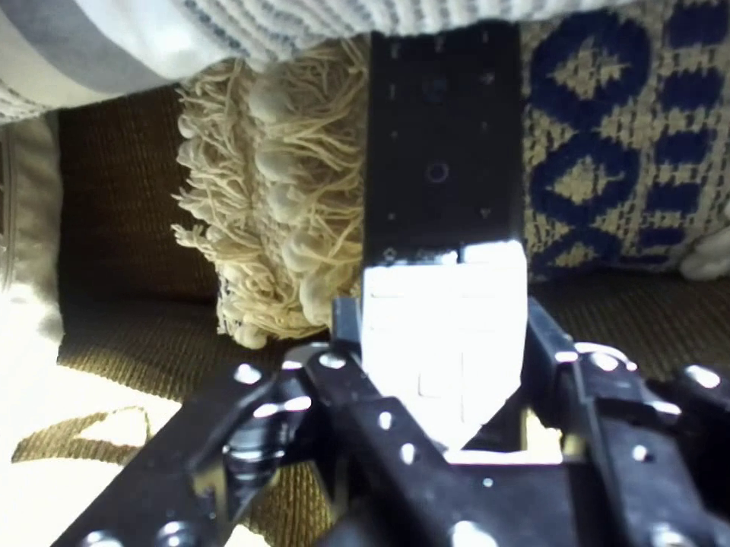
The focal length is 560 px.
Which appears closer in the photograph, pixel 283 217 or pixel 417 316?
pixel 417 316

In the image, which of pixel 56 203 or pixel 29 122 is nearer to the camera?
pixel 29 122

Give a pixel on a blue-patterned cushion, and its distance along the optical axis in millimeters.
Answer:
(629, 151), 217 millimeters

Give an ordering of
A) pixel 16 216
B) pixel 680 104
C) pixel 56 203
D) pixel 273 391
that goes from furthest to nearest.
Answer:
pixel 56 203, pixel 16 216, pixel 680 104, pixel 273 391

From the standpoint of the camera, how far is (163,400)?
0.25m

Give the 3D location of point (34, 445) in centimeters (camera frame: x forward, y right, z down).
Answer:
(21.9, -13.5, 7.0)

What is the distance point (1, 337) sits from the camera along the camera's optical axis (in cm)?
22.9

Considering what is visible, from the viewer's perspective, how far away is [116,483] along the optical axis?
85 millimetres

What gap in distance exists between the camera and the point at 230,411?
10.4 cm

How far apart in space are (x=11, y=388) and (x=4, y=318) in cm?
3.1

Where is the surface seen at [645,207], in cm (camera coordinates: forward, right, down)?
(22.8, 11.0, -2.6)

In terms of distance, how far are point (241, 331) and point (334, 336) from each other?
0.440ft

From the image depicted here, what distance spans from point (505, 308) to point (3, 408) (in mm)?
197

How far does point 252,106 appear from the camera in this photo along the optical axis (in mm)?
214

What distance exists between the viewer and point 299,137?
214 mm

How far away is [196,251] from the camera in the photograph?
34.4 cm

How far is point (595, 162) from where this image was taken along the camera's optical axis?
0.22 meters

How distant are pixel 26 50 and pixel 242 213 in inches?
4.17

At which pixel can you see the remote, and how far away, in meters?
[444,174], 0.151 meters
